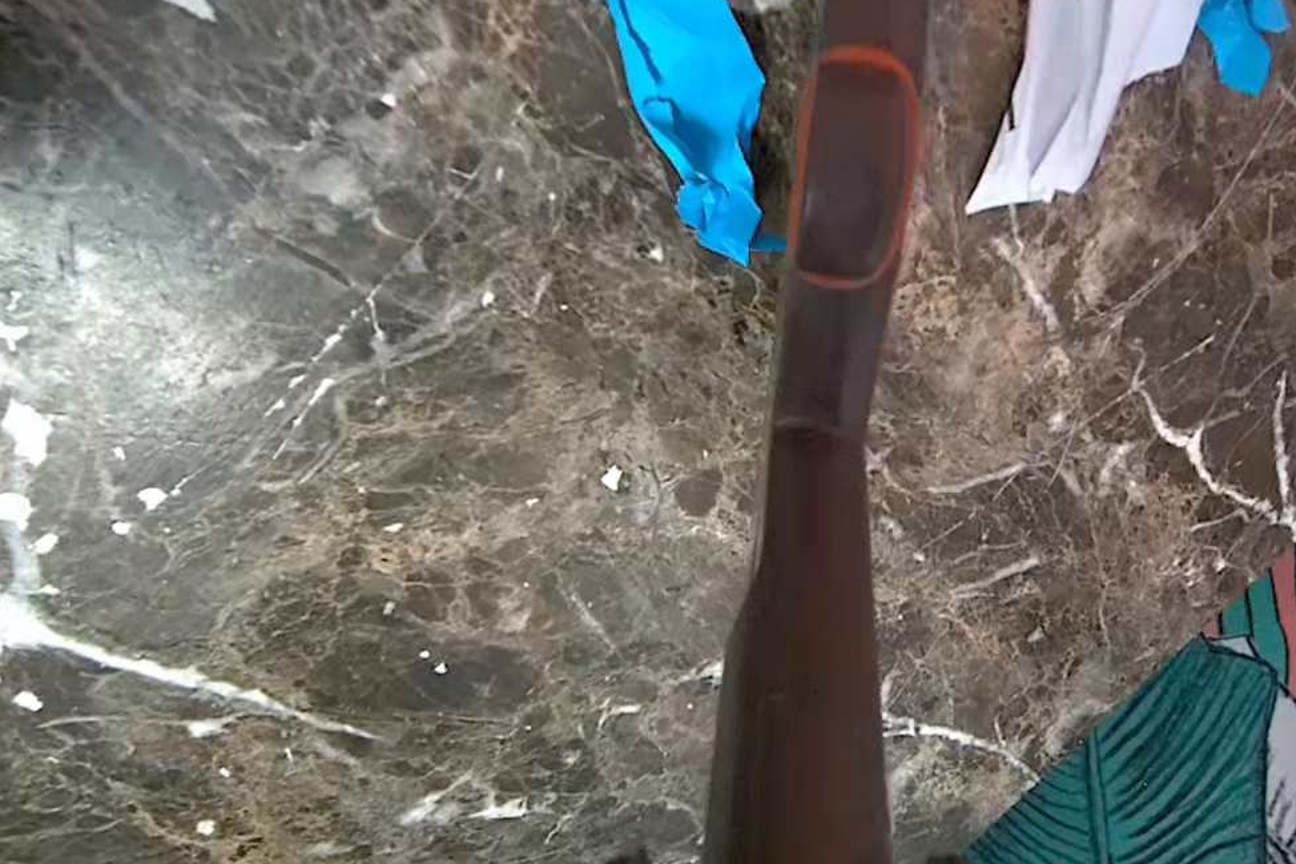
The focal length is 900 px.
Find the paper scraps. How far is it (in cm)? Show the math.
Pixel: (671, 9)
Edge pixels: (616, 39), (728, 6)
Size in the image = √((728 − 616)² + (39 − 6)²) = 117 px
True size ≈ 2.7 cm
Depth = focal length × true size ÷ size in the image = 900 × 2.7 ÷ 117 = 20.8 cm
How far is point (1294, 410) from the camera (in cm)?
39.2
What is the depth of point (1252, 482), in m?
0.41
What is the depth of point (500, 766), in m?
0.31
